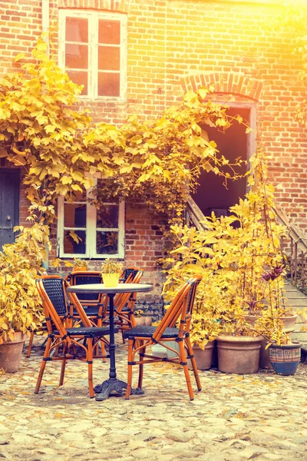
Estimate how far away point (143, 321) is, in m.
9.164
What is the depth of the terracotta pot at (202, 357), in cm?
642.6
